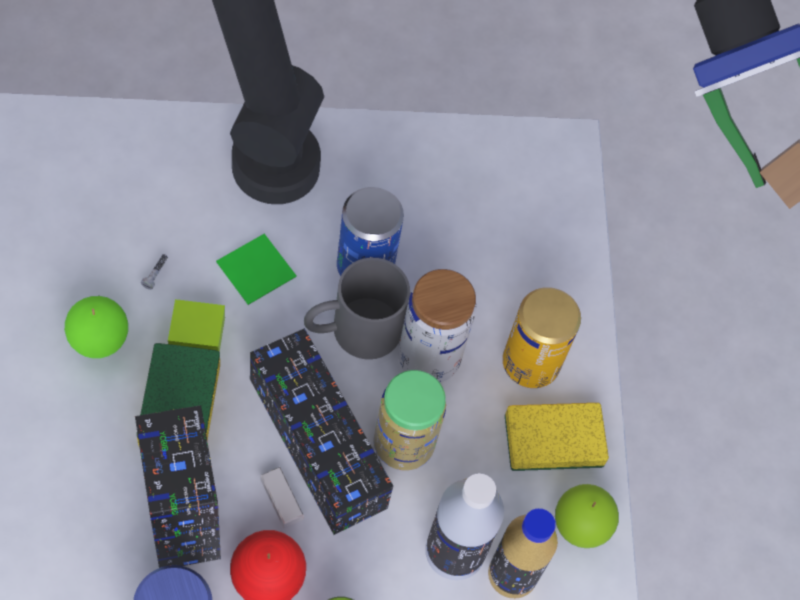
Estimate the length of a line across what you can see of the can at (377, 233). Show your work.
True span ≈ 6.4 cm
Endpoints: (340, 229), (399, 236)
Span in pixels = √((399 − 340)² + (236 − 229)²) = 59 px
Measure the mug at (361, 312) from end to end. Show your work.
True span ≈ 11.1 cm
Endpoints: (341, 347), (391, 262)
Span in pixels = √((391 − 341)² + (347 − 262)²) = 99 px
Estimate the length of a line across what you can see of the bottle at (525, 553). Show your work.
True span ≈ 5.0 cm
Endpoints: (500, 541), (547, 564)
Span in pixels = √((547 − 500)² + (564 − 541)²) = 52 px
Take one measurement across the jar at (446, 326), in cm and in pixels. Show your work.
True span ≈ 6.8 cm
Endpoints: (406, 314), (469, 333)
Span in pixels = √((469 − 406)² + (333 − 314)²) = 66 px
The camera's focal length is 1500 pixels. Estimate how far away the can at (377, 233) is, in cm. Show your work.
Distance from the camera = focal length × true span ÷ span in pixels = 1500 × 6.4 ÷ 59 = 162.7 cm
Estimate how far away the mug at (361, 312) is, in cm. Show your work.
Distance from the camera = focal length × true span ÷ span in pixels = 1500 × 11.1 ÷ 99 = 168.2 cm
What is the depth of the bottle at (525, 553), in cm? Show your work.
Distance from the camera = focal length × true span ÷ span in pixels = 1500 × 5.0 ÷ 52 = 144.2 cm
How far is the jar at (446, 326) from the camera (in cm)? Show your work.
Distance from the camera = focal length × true span ÷ span in pixels = 1500 × 6.8 ÷ 66 = 154.5 cm
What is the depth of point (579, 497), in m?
1.539
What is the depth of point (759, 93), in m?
2.664
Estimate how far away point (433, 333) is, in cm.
153.2
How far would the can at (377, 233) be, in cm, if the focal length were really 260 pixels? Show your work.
Distance from the camera = focal length × true span ÷ span in pixels = 260 × 6.4 ÷ 59 = 28.2 cm
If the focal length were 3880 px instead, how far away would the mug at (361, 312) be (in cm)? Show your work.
Distance from the camera = focal length × true span ÷ span in pixels = 3880 × 11.1 ÷ 99 = 435.0 cm
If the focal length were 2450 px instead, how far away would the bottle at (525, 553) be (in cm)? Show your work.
Distance from the camera = focal length × true span ÷ span in pixels = 2450 × 5.0 ÷ 52 = 235.6 cm
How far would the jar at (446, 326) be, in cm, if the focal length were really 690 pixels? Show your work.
Distance from the camera = focal length × true span ÷ span in pixels = 690 × 6.8 ÷ 66 = 71.1 cm
